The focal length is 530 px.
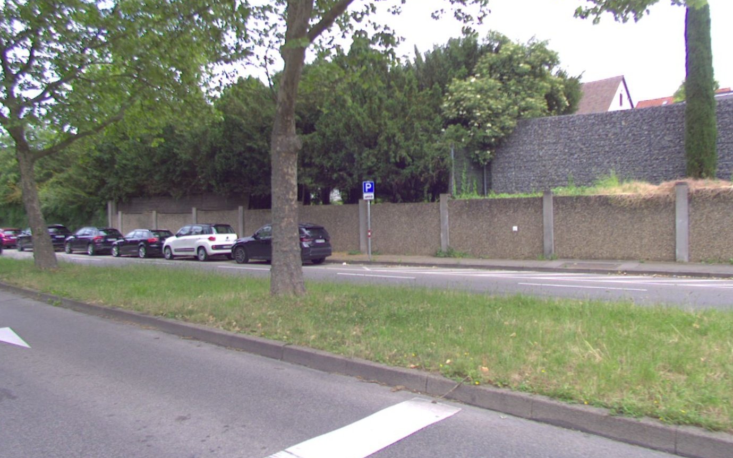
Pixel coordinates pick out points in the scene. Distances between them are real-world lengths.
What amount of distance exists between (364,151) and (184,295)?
1325cm

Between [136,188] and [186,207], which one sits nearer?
[186,207]

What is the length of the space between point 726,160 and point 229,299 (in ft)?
55.0

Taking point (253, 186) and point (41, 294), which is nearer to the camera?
point (41, 294)

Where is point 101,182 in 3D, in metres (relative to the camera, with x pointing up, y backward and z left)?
(3.02, -35.93, 17.62)

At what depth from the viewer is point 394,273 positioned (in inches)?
664

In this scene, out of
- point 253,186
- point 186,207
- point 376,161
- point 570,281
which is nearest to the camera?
point 570,281

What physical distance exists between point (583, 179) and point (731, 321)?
14505mm

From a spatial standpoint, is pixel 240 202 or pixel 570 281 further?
pixel 240 202

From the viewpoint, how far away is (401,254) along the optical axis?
2137 centimetres

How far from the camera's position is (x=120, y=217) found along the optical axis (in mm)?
34682

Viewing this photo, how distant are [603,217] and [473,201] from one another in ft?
14.9

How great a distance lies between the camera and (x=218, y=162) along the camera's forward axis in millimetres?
26958

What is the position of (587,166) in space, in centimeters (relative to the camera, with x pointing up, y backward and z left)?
(230, -1968, -836)

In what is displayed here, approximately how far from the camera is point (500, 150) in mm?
21559

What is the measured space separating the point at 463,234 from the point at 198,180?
1599cm

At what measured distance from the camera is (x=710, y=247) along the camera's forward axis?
1490 cm

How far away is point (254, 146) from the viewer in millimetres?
24778

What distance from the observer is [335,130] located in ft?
73.7

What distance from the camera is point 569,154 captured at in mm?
20005

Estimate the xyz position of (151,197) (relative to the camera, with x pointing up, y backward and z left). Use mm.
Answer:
(2038, -36034, 14320)

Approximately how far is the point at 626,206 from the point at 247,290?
12.1 metres

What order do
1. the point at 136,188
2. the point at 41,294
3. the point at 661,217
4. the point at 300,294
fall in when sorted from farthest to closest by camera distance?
the point at 136,188, the point at 661,217, the point at 41,294, the point at 300,294
